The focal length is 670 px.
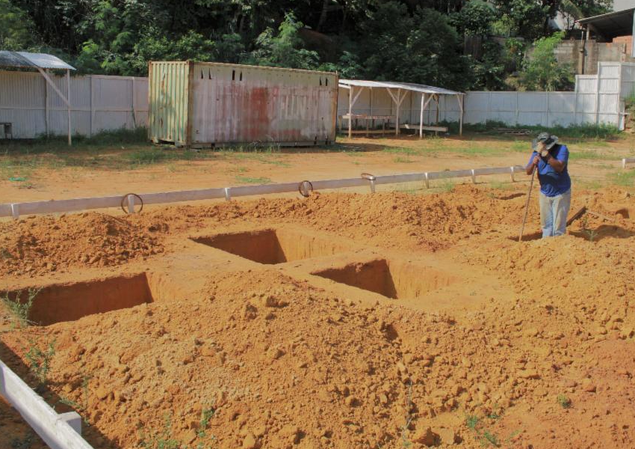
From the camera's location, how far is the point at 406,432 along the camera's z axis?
457cm

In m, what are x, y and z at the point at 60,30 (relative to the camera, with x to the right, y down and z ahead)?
(-11.20, -8.44, 29.30)

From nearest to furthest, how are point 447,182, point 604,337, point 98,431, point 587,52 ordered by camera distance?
point 98,431
point 604,337
point 447,182
point 587,52

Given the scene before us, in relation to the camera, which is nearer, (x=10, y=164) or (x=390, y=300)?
(x=390, y=300)

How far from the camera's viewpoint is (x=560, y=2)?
3923 cm

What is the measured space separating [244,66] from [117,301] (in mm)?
14819

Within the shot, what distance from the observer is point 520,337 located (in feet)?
20.2

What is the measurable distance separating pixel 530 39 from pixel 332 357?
39459 millimetres

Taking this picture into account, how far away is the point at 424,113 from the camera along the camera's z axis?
36014mm

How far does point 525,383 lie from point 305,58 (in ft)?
90.9

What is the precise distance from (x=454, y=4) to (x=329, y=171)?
29.9 m

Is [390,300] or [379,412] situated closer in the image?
[379,412]

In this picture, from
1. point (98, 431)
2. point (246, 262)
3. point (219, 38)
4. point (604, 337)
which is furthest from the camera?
point (219, 38)

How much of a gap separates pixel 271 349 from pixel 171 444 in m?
1.14

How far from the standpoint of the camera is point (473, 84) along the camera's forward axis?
122 feet

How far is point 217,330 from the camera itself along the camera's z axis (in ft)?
17.7

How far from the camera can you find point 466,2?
42.7 meters

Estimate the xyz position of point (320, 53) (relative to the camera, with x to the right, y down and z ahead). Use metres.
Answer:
(0.18, -9.17, 36.12)

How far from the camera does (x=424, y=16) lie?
37.1 metres

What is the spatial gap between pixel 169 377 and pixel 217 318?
0.90 metres

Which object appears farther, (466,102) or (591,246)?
(466,102)

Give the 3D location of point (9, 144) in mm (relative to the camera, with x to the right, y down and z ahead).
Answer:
(-8995, -2322, 19672)

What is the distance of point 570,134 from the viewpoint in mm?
31120
